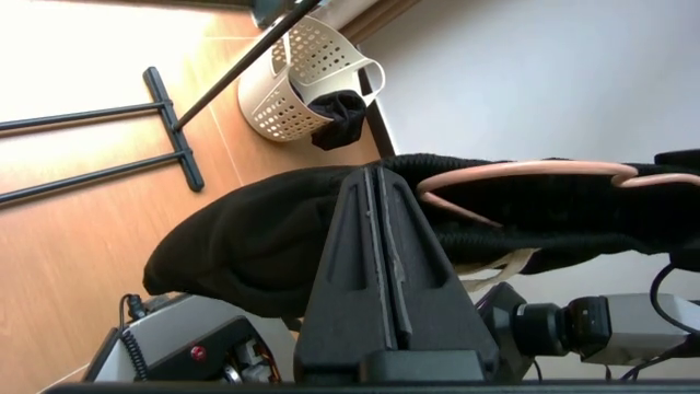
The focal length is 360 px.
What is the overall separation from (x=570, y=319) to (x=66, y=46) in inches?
53.11

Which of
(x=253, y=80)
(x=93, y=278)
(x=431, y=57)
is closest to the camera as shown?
(x=93, y=278)

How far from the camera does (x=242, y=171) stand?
1.282 meters

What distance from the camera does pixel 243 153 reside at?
4.275 ft

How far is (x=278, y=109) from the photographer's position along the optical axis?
118.3cm

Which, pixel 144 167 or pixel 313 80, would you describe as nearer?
pixel 144 167

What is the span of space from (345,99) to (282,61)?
269 mm

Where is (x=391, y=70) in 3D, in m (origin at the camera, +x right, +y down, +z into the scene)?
(0.209, -0.603, 1.698)

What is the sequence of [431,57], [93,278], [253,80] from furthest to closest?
[431,57], [253,80], [93,278]

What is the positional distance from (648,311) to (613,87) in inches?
40.54

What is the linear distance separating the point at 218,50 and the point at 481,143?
1134 mm

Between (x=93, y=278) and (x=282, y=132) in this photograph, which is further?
(x=282, y=132)

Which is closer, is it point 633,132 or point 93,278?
point 93,278

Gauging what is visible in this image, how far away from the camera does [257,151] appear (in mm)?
1349

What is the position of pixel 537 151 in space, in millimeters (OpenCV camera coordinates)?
(763, -184, 1425)

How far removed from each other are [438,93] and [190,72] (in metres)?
1.017

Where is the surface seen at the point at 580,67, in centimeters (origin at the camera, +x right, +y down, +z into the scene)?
(83.1, -46.4, 126.3)

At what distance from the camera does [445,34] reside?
1.489 m

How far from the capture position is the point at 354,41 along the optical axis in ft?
5.040

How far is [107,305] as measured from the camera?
0.916m

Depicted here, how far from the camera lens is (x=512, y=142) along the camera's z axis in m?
1.475

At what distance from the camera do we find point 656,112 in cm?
117.9

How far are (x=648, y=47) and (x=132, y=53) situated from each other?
163.5 cm
